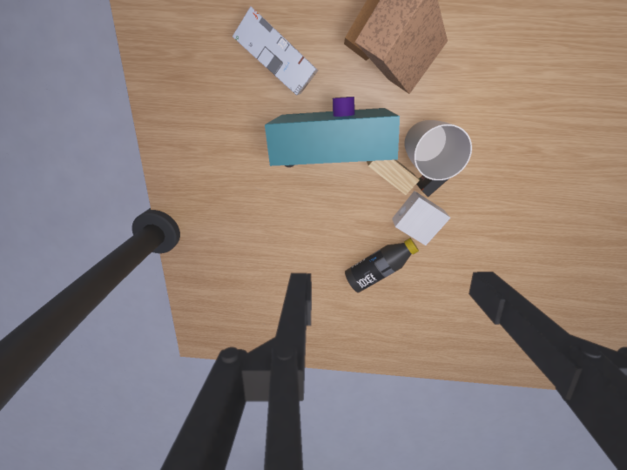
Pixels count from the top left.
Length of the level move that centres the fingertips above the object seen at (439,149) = 12.4 centimeters
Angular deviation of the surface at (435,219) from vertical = 90 degrees
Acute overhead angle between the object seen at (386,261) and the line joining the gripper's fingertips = 38 degrees
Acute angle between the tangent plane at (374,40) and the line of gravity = 61 degrees
